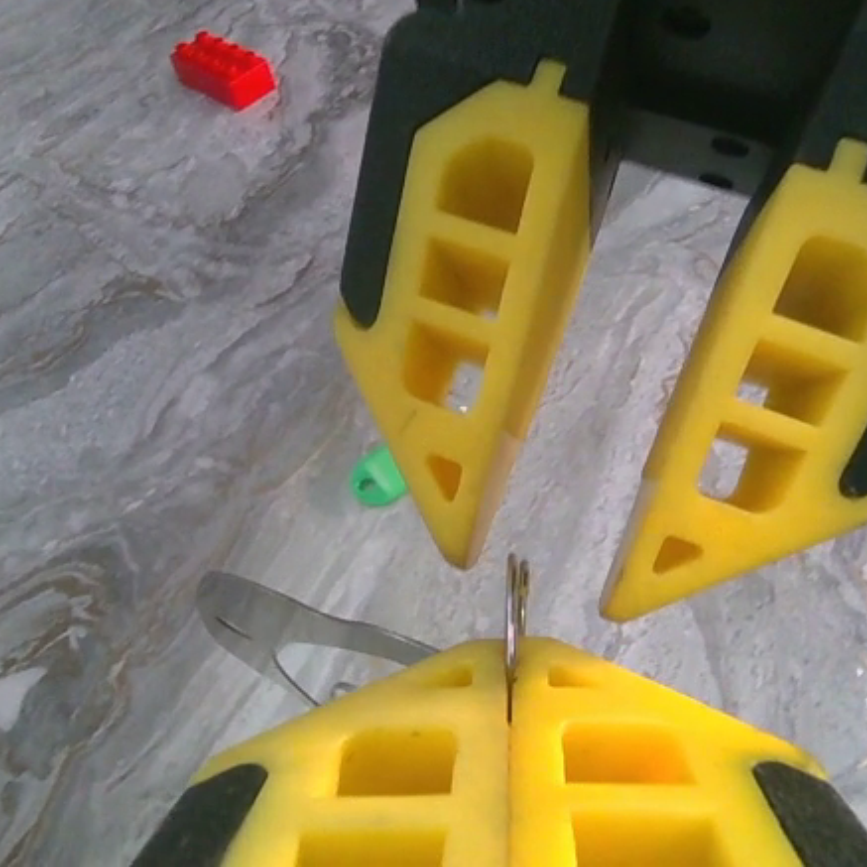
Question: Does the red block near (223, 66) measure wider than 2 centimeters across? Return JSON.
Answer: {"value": true}

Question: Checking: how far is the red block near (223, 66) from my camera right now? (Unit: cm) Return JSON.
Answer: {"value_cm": 47.1}

